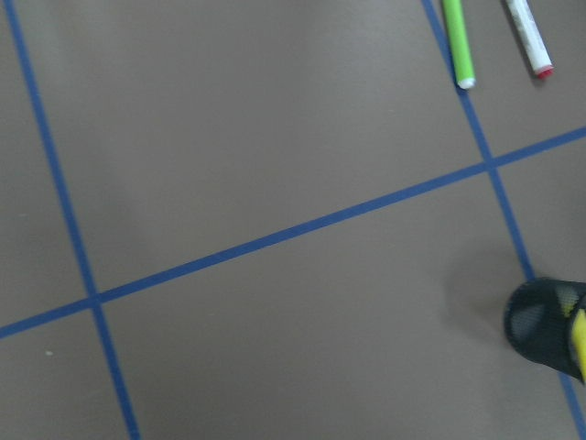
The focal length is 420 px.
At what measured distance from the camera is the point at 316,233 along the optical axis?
0.410 m

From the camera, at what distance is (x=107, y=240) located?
0.405 m

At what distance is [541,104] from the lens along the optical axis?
425mm

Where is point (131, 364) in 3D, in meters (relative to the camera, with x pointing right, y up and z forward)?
(-0.151, -0.133, 0.397)

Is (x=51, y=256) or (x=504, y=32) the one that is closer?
(x=51, y=256)

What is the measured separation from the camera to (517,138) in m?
0.422

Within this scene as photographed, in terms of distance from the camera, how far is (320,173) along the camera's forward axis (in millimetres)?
414

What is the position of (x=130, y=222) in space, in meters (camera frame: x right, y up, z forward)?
(-0.155, -0.001, 0.406)

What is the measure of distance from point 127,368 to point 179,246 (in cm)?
12.3

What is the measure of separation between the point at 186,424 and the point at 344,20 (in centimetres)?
42.0

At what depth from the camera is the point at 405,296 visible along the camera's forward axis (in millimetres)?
408

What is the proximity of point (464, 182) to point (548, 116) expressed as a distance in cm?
11.1

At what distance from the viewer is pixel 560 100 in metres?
0.426

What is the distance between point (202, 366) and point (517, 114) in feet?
1.292

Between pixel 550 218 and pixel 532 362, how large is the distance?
0.140 m

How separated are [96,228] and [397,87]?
324 mm

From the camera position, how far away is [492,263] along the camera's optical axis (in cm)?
41.2

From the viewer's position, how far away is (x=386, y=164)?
41.6 cm

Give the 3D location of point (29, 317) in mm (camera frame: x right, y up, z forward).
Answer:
(-247, -90, 398)
